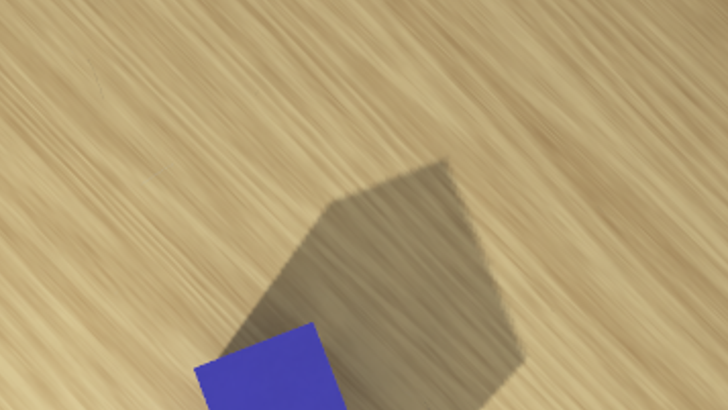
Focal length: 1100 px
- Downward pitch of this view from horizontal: 80 deg
